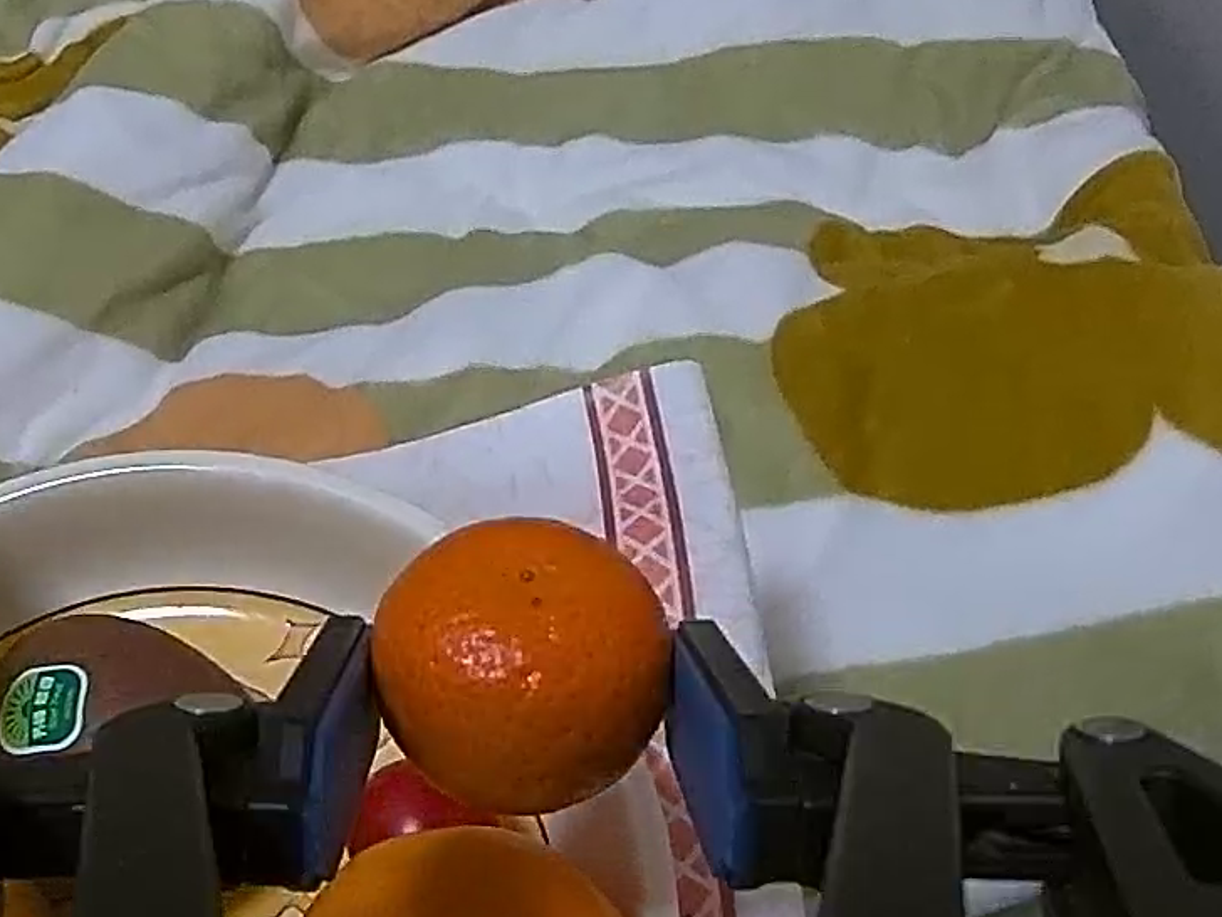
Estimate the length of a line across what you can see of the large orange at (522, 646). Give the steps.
Actual span ≈ 3.3 cm
Endpoints: (522, 519), (522, 813)
Span in the image = 813 - 519 = 294 px
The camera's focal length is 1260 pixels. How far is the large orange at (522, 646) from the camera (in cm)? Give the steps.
Distance from the camera = focal length · actual span / span in the image = 1260 · 3.3 / 294 = 14.1 cm
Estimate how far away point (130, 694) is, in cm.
21.3
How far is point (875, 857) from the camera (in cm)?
7.5
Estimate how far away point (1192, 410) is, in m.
0.383
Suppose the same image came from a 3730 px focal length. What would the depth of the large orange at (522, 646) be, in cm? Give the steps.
Distance from the camera = focal length · actual span / span in the image = 3730 · 3.3 / 294 = 41.9 cm
